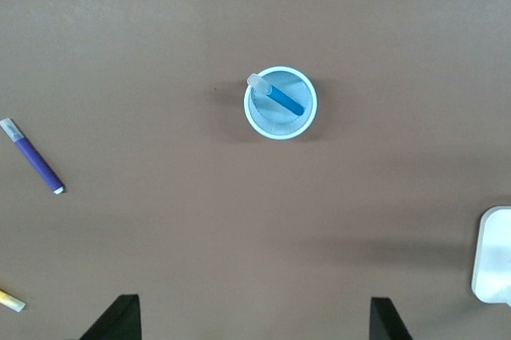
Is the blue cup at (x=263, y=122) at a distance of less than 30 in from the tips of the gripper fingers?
Yep.

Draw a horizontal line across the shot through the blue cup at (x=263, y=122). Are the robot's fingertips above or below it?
Below.

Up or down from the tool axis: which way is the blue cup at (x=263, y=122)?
Up.

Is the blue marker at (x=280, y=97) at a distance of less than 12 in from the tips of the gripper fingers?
Nope.

